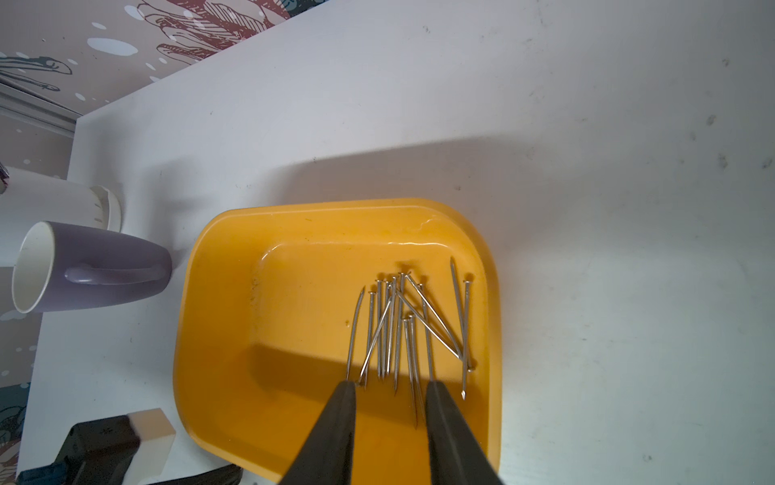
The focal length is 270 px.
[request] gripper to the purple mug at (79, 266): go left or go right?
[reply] left
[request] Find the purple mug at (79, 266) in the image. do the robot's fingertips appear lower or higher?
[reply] lower
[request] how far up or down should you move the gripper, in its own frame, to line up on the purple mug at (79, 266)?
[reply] 4.4 cm down
